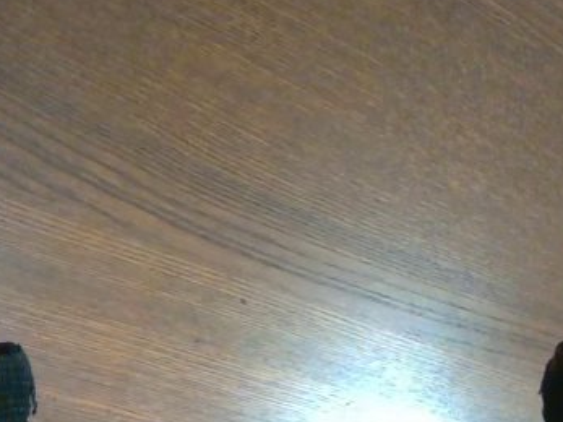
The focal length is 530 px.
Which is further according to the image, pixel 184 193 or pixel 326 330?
pixel 326 330

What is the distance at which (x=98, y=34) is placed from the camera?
0.231 meters

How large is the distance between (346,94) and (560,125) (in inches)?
5.02

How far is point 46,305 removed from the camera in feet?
0.869

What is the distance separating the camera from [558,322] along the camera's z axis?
0.331 m

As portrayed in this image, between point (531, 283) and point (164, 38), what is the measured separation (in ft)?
0.825

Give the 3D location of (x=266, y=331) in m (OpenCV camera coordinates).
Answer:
(-0.008, 0.066, 0.293)

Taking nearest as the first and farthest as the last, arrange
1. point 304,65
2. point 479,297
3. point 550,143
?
1. point 304,65
2. point 550,143
3. point 479,297

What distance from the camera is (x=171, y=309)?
0.912 ft

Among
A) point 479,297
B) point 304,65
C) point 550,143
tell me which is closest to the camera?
point 304,65

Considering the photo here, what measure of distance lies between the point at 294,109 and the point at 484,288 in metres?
0.158

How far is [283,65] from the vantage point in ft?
0.819

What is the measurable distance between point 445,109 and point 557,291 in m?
0.142

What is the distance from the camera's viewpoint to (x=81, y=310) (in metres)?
0.269

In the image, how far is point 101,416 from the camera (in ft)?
0.950

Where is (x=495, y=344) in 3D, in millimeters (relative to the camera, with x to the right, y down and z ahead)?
(133, 83, 327)

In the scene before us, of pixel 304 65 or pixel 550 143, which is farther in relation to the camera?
pixel 550 143

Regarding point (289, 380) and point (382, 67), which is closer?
point (382, 67)

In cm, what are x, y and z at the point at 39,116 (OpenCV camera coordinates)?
(-10.9, -4.3, 23.6)

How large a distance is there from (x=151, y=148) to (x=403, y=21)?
137mm

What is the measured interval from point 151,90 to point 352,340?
0.176 metres

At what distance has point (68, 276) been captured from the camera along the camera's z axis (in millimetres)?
262

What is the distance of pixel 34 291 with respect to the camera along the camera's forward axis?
261 mm
